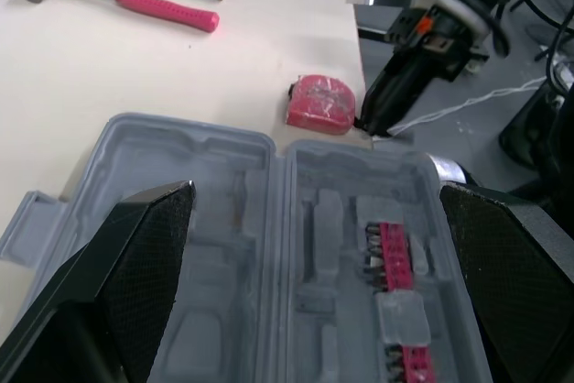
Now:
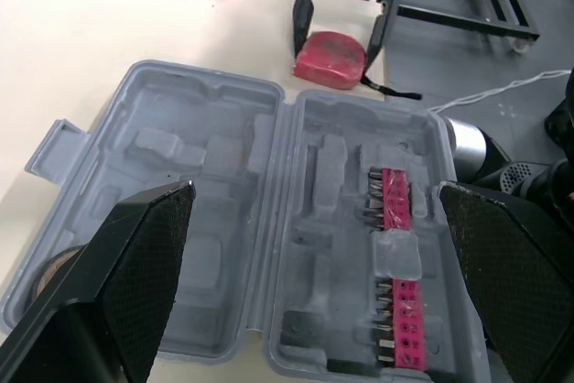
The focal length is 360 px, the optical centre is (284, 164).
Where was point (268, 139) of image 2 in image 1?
[262, 198]
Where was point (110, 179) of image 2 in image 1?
hidden
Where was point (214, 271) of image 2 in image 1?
[216, 355]
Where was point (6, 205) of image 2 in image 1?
out of view
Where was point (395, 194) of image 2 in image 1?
[395, 250]
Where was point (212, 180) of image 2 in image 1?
[206, 246]
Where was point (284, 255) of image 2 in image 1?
[291, 330]
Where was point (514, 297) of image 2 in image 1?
on the gripper
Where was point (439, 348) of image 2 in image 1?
out of view
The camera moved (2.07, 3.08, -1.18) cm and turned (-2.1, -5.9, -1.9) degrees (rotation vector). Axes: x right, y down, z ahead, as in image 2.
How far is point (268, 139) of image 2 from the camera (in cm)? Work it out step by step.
Match in image 1: (262, 198)
Lens distortion: small
Corrected for the turn = (262, 198) rotated by (2.1, 5.9, 1.9) degrees = (298, 185)
Disparity in y = 185 − 139 = 46 px
Pixels from centre = 185 − 164 = 21 px
Depth = (focal length × move down − pixels from centre × move ahead) ÷ disparity = (360 × 3.08 − 21 × (-1.18)) ÷ 46 = (1108.8 − (-24.78)) ÷ 46 = 1133.58 ÷ 46 = 24.6 cm
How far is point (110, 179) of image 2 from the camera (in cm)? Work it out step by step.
Match in image 1: hidden, so can't triangulate
Estimated depth ≈ 22.7 cm
